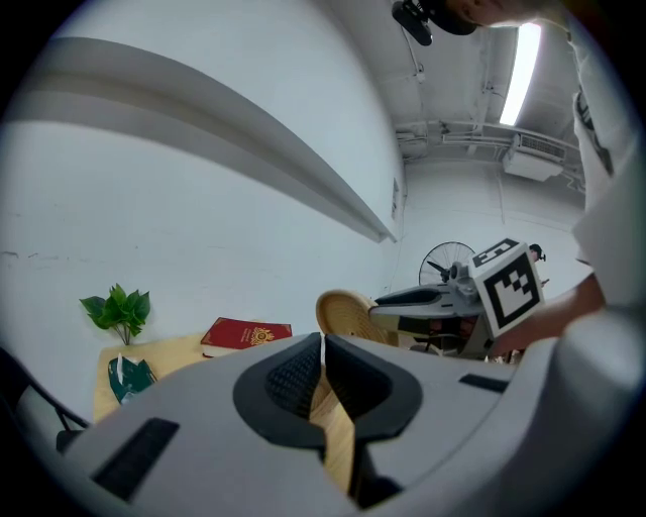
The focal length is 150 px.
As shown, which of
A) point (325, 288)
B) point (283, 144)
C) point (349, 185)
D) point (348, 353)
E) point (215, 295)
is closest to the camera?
point (348, 353)

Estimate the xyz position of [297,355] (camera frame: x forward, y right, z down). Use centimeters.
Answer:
(7.1, -1.3, 5.1)

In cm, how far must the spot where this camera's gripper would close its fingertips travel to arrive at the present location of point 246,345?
42.1

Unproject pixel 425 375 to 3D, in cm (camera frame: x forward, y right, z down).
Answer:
(4.7, 4.3, 4.9)

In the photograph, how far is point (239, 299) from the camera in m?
0.564

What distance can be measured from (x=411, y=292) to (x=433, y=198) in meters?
3.070

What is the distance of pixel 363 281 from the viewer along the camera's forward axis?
5.855 feet

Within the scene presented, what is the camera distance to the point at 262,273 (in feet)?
2.120

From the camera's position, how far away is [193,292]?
1.359ft

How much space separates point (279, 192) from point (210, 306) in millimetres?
551

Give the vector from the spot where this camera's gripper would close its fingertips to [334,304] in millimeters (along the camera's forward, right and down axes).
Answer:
(136, 11, 23)

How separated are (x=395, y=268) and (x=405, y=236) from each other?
1.974 ft

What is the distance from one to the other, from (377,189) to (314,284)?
1001 mm

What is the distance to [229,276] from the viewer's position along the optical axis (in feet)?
1.706

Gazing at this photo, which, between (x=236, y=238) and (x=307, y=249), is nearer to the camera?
(x=236, y=238)

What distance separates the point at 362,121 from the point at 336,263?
3.662 feet

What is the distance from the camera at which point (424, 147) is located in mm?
2037

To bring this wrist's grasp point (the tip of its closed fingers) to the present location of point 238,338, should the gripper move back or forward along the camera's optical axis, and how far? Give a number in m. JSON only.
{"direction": "forward", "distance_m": 0.300}

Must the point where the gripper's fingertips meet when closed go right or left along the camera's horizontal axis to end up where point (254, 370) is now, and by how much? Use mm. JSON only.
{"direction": "left", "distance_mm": 38}

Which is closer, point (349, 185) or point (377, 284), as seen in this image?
point (349, 185)

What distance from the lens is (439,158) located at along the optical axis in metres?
2.238

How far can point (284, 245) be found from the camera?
0.724 meters

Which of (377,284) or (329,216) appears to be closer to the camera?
(329,216)

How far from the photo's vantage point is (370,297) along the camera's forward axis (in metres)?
2.179

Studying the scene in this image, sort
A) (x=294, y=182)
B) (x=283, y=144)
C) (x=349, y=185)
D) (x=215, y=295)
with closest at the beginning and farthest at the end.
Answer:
(x=215, y=295)
(x=283, y=144)
(x=294, y=182)
(x=349, y=185)

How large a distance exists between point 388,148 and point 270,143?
165.8cm

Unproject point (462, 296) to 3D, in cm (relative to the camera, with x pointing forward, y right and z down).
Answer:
(12.4, 14.6, 4.0)
